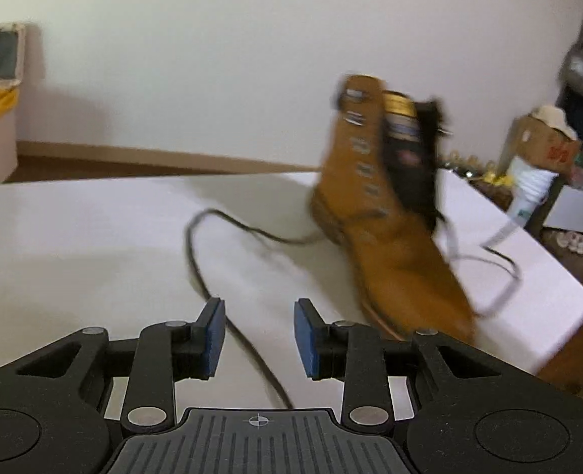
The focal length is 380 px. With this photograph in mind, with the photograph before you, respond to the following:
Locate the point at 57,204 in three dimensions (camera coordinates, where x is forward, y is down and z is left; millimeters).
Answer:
(362, -33, 260)

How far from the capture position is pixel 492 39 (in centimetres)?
154.1

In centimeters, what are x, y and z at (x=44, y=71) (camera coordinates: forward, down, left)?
(125.4, -70.0, 105.3)

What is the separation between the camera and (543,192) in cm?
184.2

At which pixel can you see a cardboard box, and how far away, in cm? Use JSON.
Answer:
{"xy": [544, 145], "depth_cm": 166.3}

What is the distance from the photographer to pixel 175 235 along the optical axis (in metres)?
0.376

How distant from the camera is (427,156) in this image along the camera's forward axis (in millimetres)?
302

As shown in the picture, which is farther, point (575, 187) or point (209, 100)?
point (575, 187)

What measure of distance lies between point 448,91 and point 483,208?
136.5 centimetres

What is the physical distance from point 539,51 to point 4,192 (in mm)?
2381

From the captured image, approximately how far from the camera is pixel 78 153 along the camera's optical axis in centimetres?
153.1

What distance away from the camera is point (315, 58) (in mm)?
1501

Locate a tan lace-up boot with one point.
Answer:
(398,246)

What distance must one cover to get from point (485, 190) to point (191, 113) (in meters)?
1.482

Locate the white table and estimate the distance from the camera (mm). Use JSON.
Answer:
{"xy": [65, 246], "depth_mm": 320}

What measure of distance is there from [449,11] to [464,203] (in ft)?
4.456

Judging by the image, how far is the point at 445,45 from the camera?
154.0 cm

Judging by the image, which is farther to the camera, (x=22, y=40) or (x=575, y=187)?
(x=575, y=187)

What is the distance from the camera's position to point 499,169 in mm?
2018
